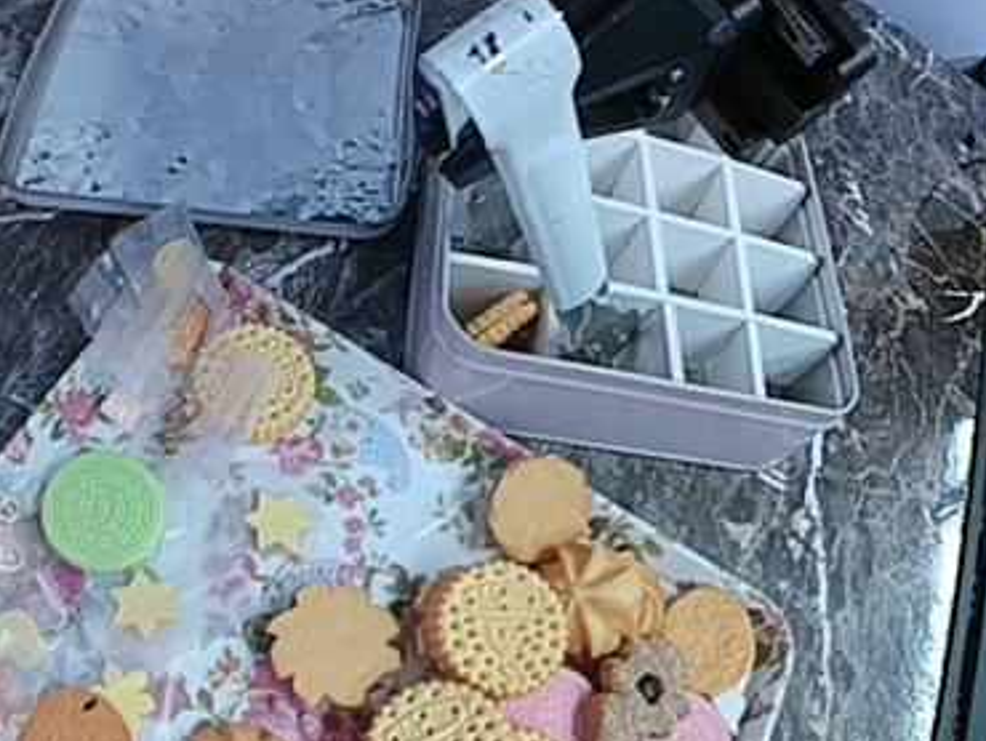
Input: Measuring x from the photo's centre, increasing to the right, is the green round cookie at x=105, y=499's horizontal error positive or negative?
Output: negative
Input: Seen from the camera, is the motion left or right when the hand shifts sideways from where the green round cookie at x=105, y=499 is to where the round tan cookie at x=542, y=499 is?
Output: right
